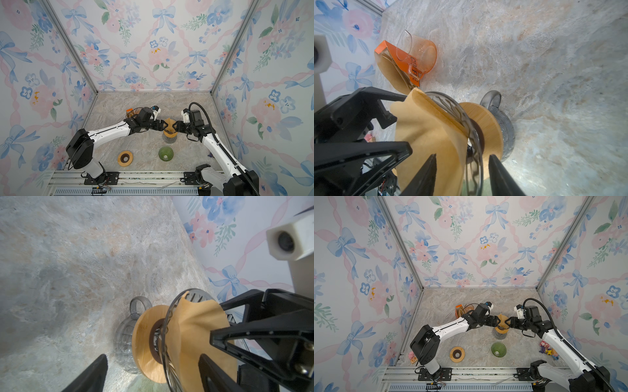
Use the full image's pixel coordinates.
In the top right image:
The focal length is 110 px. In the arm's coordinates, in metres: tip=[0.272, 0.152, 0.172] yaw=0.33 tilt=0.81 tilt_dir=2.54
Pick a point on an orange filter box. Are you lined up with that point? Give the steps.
Orange filter box: at (393, 50)
Spot straight below the gripper: (483, 146)
Offset right in the image ≈ -0.277 m
Offset up in the image ≈ 0.215 m
Image right, in the arm's axes = (cos(yaw), sin(yaw)) = (cos(0.33), sin(0.33)) = (0.946, 0.324)
Image up, in the arm's axes = (-sin(yaw), cos(yaw)) = (-0.324, 0.946)
Move = offset right × image right + offset up × image up = -0.277 × (0.946, 0.324) + 0.215 × (-0.324, 0.946) = (-0.332, 0.114) m
Goal = tip + move = (0.272, 0.152) + (-0.332, 0.114) = (-0.060, 0.266) m
Length of the move = √((-0.332)² + 0.114²) = 0.351 m
Lined up (within 0.02 m)? 0.351 ≥ 0.02, so no
